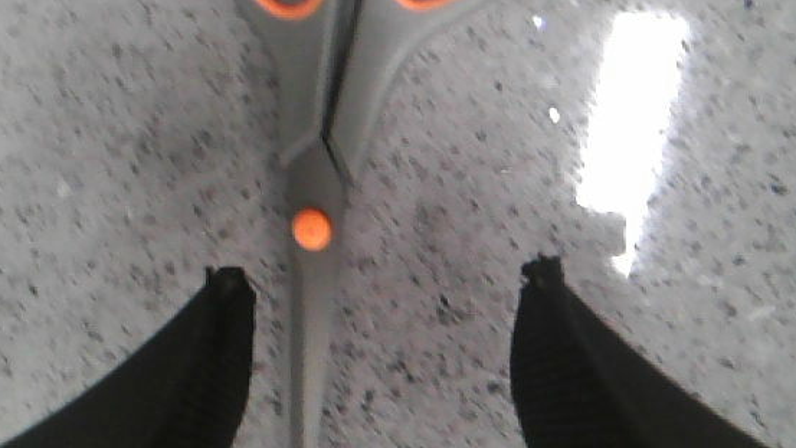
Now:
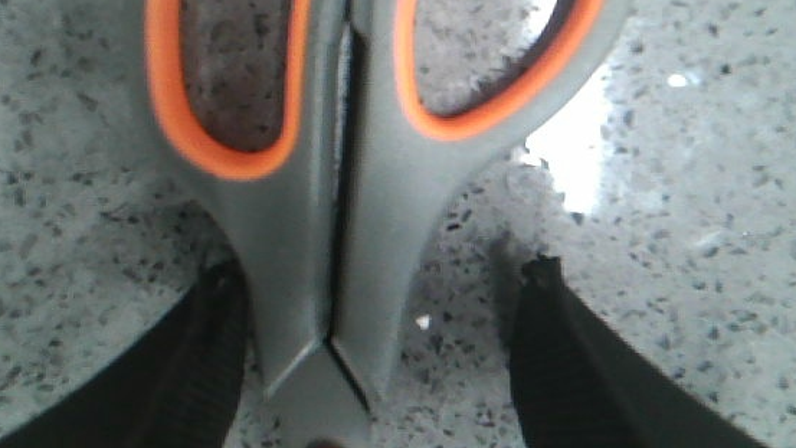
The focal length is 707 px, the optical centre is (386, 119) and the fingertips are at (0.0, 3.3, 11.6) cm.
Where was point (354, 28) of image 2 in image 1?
out of view
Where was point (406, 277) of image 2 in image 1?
[378, 97]
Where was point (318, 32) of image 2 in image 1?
out of view
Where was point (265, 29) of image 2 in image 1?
out of view
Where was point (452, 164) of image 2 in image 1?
[416, 27]
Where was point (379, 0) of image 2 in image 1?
out of view
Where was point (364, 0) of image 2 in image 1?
out of view
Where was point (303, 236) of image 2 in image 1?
[318, 62]
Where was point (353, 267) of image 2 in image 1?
[345, 86]
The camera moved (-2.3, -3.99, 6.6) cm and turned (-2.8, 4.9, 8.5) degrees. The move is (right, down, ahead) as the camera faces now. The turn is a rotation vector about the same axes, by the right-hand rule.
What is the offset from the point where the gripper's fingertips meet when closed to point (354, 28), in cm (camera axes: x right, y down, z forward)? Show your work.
In image 1: out of view, so can't triangulate
Depth by eye: about 11.6 cm
Right of the camera = (x - centre x) * depth / focal length = (354 - 386) * 11.6 / 707 = -0.5 cm
Down from the camera = (y - centre y) * depth / focal length = (28 - 119) * 11.6 / 707 = -1.5 cm
From the fingertips = (right, down, depth) - fingertips = (-0.5, -1.5, 11.6) - (0.0, 3.3, 11.6) = (-0.5, -4.8, 0.0) cm
If I closed now, would that point be between the fingertips? no
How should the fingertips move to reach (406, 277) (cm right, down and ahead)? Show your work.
In image 1: (378, 97)
Lens distortion: small
Without the rotation = (378, 97) rotated by (2.8, -4.9, -8.5) degrees = (312, 68)
Shift in y = 68 - 277 = -209 px
Pixels from centre = 68 - 119 = -51 px
Depth = (focal length * move down - pixels from centre * move ahead) / shift = (707 * (-3.99) - (-51) * 6.6) / (-209) = (-2820.93 - (-336.6)) / (-209) = -2484.33 / (-209) = 11.9 cm
Right of the camera = (x - centre x) * depth / focal length = (406 - 386) * 11.9 / 707 = 0.3 cm
Down from the camera = (y - centre y) * depth / focal length = (277 - 119) * 11.9 / 707 = 2.7 cm
From the fingertips = (right, down, depth) - fingertips = (0.3, 2.7, 11.9) - (0.0, 3.3, 11.6) = (0.3, -0.6, 0.3) cm
If I closed now, would that point be between the fingertips? yes
